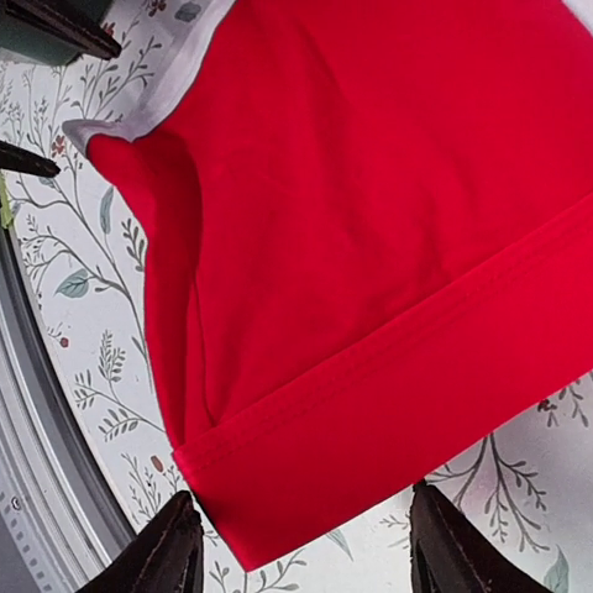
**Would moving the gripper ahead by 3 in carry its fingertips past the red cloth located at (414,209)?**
Yep.

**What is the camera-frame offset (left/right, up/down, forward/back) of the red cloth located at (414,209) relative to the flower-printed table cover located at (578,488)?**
2.1 in to the left / 3.4 in up / 0.7 in forward.

